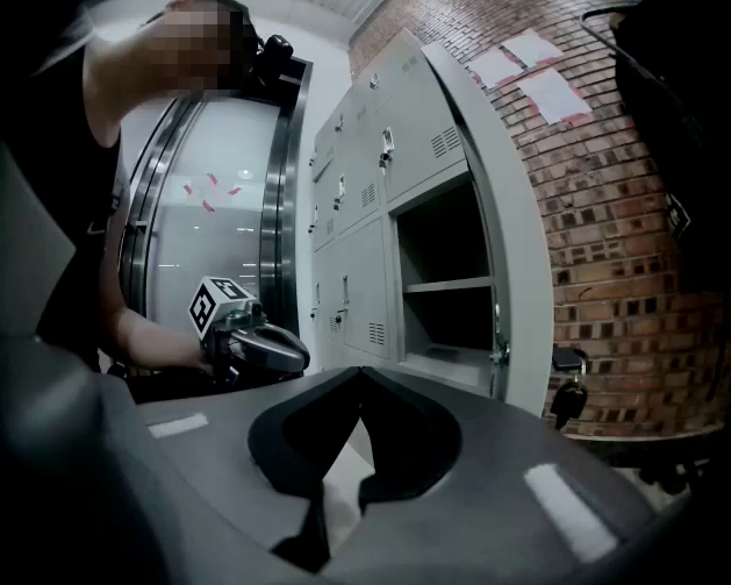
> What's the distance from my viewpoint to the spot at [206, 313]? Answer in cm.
19.1cm
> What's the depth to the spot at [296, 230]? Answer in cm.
99.3cm
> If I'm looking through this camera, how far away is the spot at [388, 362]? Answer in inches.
19.2in
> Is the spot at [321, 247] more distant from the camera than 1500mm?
no
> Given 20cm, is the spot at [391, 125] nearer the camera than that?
no
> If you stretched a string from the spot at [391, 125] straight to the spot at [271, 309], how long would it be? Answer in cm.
109.5cm
